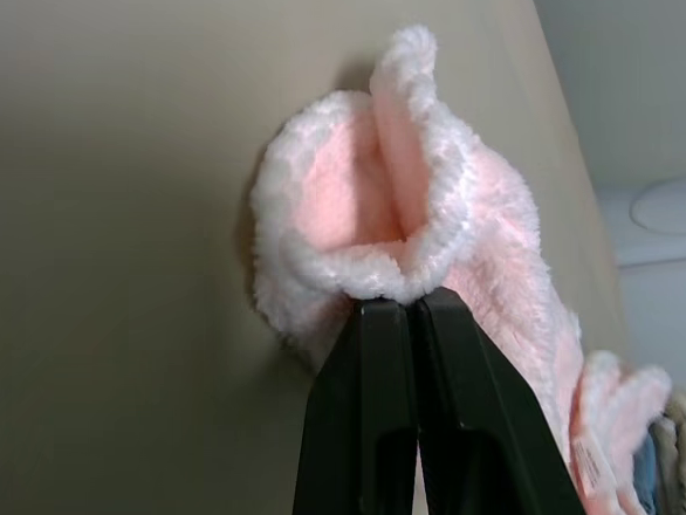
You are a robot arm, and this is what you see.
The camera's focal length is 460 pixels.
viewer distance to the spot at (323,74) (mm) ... 114
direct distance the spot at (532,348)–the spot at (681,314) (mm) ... 922
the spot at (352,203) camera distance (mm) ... 100
